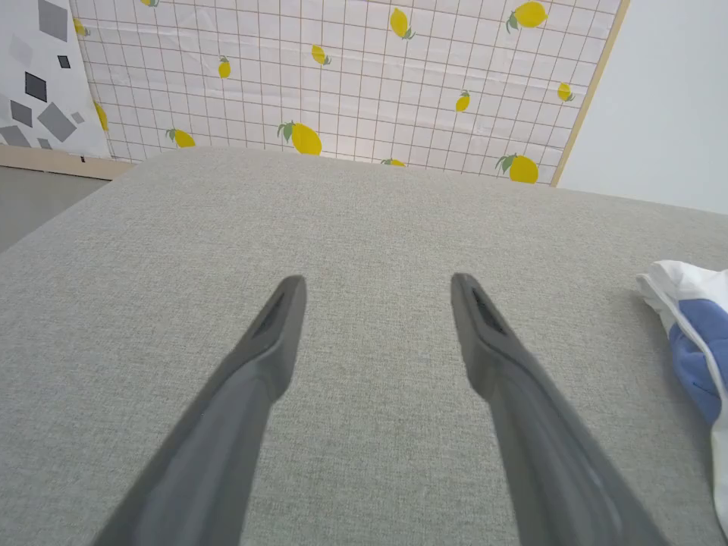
* **foreground pick, the lemon-print grid panel located at [339, 76] vs pixel [262, 507]:** Pixel [262, 507].
* **pixel [83, 393] camera distance:** 204 millimetres.
* **which nearer pixel [598, 370] or pixel [343, 258]:** Pixel [598, 370].
* **pixel [667, 230] depth from viewpoint:** 403 millimetres.
* **depth at pixel [69, 428]:** 190 millimetres.
